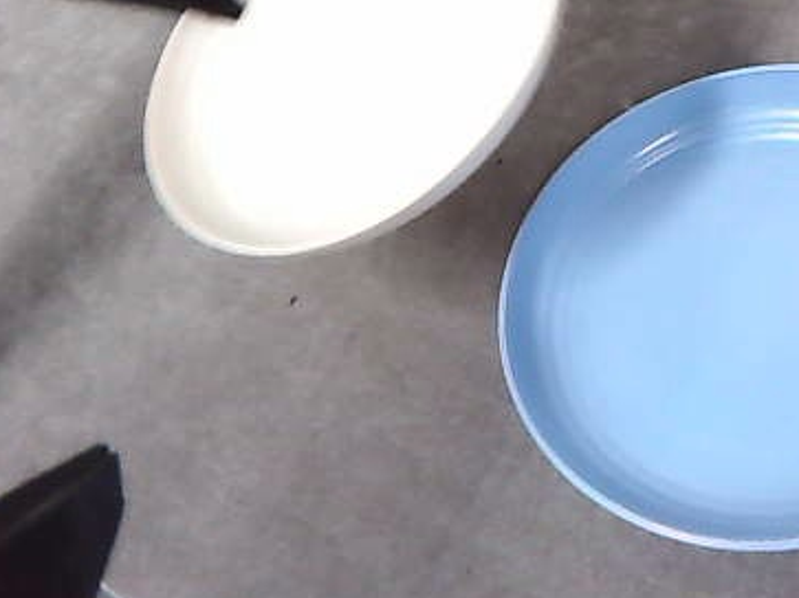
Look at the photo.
Operator: Looking at the image, how far left or right of the fingertips is the blue plate seen at (775, 297), in m?
Robot: 0.112 to the right
Operator: For alignment with the white plate seen at (357, 42), what lateral step should the arm take, in m?
Robot: 0.052 to the left
Operator: What distance along the pointing axis separates the jaws from the blue plate seen at (775, 297), in m? Leave out the unit.
Robot: 0.245
Operator: Work out how far the white plate seen at (357, 42) is from the camera's viewpoint. Give it in m. Leave out the unit.
Robot: 0.408
